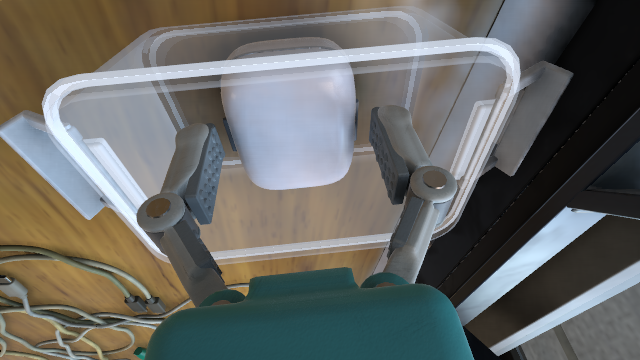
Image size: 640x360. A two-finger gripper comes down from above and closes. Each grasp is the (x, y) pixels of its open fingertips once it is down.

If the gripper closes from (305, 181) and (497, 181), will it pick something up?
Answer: Yes

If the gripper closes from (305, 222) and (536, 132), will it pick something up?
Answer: Yes

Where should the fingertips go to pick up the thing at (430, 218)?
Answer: [[315, 224], [530, 128]]

